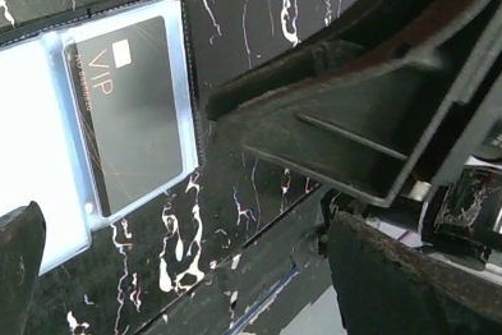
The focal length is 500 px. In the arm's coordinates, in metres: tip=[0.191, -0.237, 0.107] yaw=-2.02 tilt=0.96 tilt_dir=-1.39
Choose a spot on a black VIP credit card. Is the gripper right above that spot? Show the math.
Black VIP credit card: at (119, 68)
Going straight down, the gripper lands at: (27, 152)
Error right in the picture ≈ 0.047 m
Error up in the picture ≈ 0.027 m
Picture right, in the arm's axes = (cos(yaw), sin(yaw)) = (cos(-2.02), sin(-2.02)) = (-0.434, -0.901)
Picture up, in the arm's axes = (-sin(yaw), cos(yaw)) = (0.901, -0.434)
Move = error right * picture right + error up * picture up = 0.047 * (-0.434, -0.901) + 0.027 * (0.901, -0.434) = (0.004, -0.054) m
New position = tip + move = (0.191, -0.237) + (0.004, -0.054) = (0.195, -0.291) m
Length of the move = sqrt(0.004^2 + (-0.054)^2) = 0.054 m
Lined up (within 0.02 m)? 0.054 >= 0.02, so no
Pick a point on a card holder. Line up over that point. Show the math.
Card holder: at (65, 111)
Going straight down, the gripper lands at: (27, 152)
Error right in the picture ≈ 0.018 m
Error up in the picture ≈ 0.013 m
Picture right, in the arm's axes = (cos(yaw), sin(yaw)) = (cos(-2.02), sin(-2.02)) = (-0.434, -0.901)
Picture up, in the arm's axes = (-sin(yaw), cos(yaw)) = (0.901, -0.434)
Move = error right * picture right + error up * picture up = 0.018 * (-0.434, -0.901) + 0.013 * (0.901, -0.434) = (0.004, -0.022) m
New position = tip + move = (0.191, -0.237) + (0.004, -0.022) = (0.195, -0.259) m
Length of the move = sqrt(0.004^2 + (-0.022)^2) = 0.022 m
Lined up to begin with (within 0.02 m)? 0.022 >= 0.02, so no
